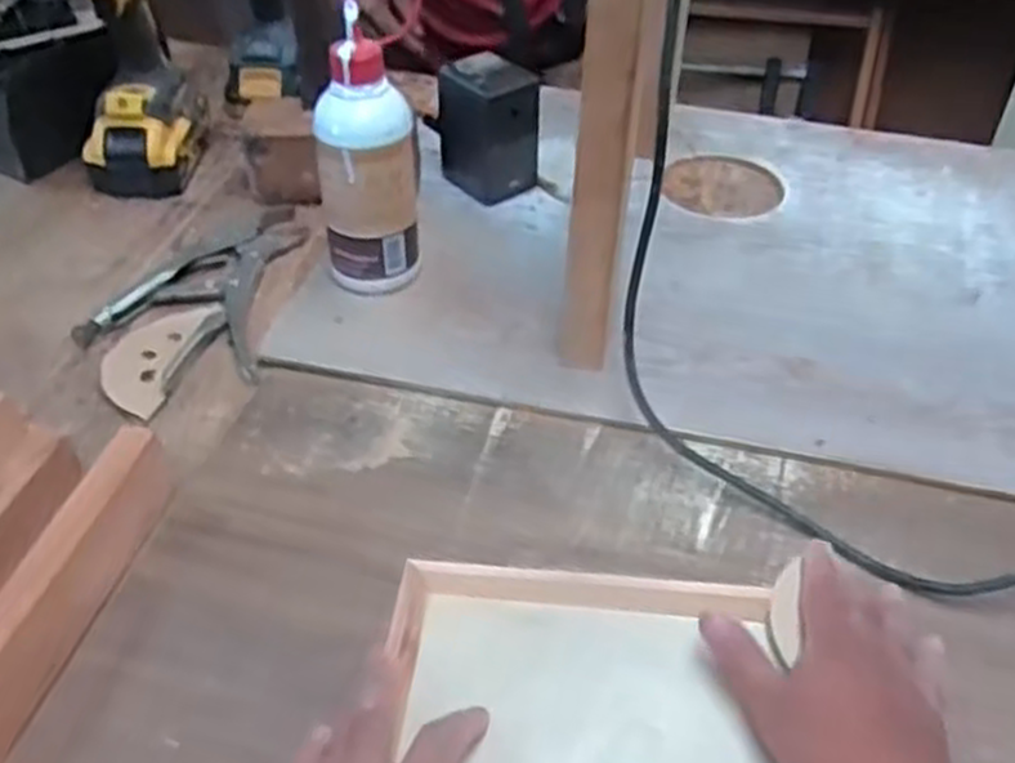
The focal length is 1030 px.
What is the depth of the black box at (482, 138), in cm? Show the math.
Edge pixels: (487, 52), (488, 206)
True span ≈ 13.5 cm
Span in pixels = √((488 - 487)² + (206 - 52)²) = 154 px
Distance = focal length × true span / span in pixels = 1030 × 13.5 / 154 = 90.3 cm
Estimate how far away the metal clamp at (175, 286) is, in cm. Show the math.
Edge pixels: (83, 349), (289, 205)
True span ≈ 19.9 cm
Span in pixels = √((289 - 83)² + (349 - 205)²) = 251 px
Distance = focal length × true span / span in pixels = 1030 × 19.9 / 251 = 81.7 cm
